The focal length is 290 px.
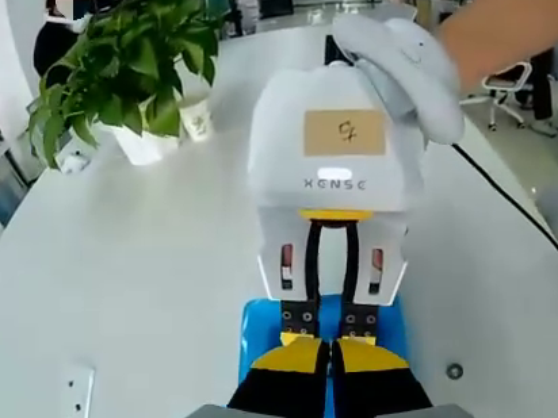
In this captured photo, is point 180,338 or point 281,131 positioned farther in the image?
point 180,338

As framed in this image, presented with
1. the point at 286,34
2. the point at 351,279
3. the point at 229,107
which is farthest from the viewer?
the point at 286,34

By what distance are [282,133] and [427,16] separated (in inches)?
204.05

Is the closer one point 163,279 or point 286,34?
point 163,279

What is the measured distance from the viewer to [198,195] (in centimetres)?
41.8

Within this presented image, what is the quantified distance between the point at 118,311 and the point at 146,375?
0.096 metres

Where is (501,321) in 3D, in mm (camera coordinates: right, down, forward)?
(208, 110, 197)

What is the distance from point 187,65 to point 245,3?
5.337 m

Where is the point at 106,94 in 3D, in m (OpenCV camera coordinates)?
(-0.266, -0.167, 0.348)

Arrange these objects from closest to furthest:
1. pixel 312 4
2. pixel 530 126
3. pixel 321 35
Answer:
pixel 321 35 → pixel 530 126 → pixel 312 4

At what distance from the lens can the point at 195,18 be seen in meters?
0.384

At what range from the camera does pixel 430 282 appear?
250 millimetres

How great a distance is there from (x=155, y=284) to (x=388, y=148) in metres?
0.317

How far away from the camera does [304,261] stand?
0.530ft

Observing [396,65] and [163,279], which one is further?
[163,279]

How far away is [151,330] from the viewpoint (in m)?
0.273

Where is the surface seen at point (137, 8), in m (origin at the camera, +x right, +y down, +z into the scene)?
(-0.261, -0.336, 0.358)

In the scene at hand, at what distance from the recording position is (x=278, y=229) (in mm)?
163

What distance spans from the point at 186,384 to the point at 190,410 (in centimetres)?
2.6

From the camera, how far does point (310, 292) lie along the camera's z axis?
163 millimetres

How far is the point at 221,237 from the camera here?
0.351 meters

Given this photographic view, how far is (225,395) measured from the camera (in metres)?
0.214

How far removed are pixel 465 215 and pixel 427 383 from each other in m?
0.209
